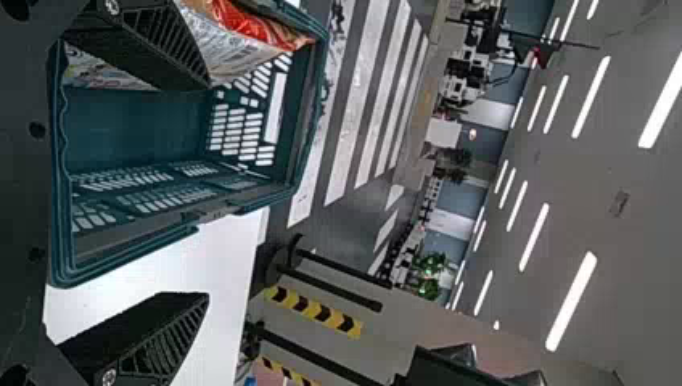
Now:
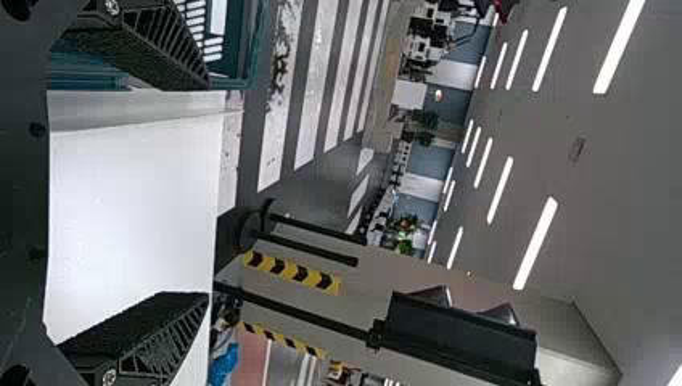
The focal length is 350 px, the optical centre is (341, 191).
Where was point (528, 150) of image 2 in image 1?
[567, 199]
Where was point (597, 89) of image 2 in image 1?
[642, 143]
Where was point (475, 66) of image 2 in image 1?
[512, 107]
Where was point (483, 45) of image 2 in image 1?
[521, 85]
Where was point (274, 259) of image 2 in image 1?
[298, 296]
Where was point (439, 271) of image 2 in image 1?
[465, 321]
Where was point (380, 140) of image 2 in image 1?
[412, 179]
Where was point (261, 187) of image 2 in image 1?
[291, 223]
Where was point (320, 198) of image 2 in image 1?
[348, 234]
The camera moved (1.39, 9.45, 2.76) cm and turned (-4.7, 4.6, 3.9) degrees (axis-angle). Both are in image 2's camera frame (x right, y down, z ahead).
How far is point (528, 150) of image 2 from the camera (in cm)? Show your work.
In image 1: (567, 199)
Lens distortion: small
With the camera's turn undone = (567, 199) rotated by (4.7, -4.6, -3.9) degrees = (529, 157)
Shift in y = 157 - 150 = 7 px, too small to triangulate
Depth ~ 529.3 cm
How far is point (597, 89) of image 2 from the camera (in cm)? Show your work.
In image 1: (642, 143)
Lens distortion: small
With the camera's turn undone = (642, 143) rotated by (4.7, -4.6, -3.9) degrees = (596, 99)
Shift in y = 99 - 89 = 10 px
Pixels from centre = 99 - 191 = -92 px
Depth = (focal length * move down - pixels from centre * move ahead) / shift = (350 * 9.45 - (-92) * 2.76) / 10 = (3307.5 - (-253.92)) / 10 = 3561.42 / 10 = 356.1 cm
